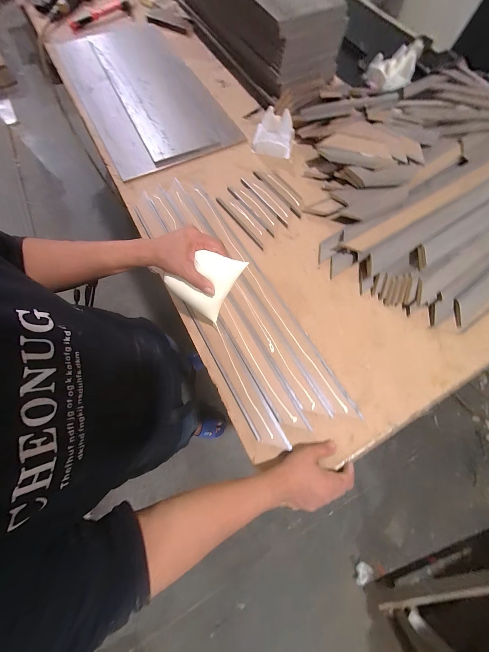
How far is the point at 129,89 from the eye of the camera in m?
0.672

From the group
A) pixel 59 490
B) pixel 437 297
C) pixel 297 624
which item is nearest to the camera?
pixel 59 490

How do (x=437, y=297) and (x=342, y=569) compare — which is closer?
(x=437, y=297)

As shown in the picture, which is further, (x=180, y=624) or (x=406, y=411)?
(x=180, y=624)

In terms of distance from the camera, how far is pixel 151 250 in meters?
0.327

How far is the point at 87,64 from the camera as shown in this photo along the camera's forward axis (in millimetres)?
723

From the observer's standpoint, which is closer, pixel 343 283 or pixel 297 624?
pixel 343 283

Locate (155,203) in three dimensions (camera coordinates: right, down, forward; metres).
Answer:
(-0.223, -0.307, 0.554)

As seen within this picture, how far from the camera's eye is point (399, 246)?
0.478 meters

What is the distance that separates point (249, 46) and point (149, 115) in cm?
34.5

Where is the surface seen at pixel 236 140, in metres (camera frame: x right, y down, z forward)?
(-0.024, -0.544, 0.646)

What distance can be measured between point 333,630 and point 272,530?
1.249 ft

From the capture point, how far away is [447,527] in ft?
3.365

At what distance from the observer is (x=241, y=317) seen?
447 mm

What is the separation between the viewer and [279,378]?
421 mm

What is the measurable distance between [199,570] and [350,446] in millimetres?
1171

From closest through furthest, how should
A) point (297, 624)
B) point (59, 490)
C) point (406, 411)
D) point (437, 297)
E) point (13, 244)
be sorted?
point (59, 490) < point (13, 244) < point (406, 411) < point (437, 297) < point (297, 624)

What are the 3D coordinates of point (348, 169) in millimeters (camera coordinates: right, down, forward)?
(252, -378, 533)

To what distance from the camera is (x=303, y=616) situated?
3.005ft

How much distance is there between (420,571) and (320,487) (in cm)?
124.5

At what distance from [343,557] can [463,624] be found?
19.32 inches

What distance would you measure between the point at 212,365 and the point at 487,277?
614 millimetres

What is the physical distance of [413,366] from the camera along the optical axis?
43.1 cm
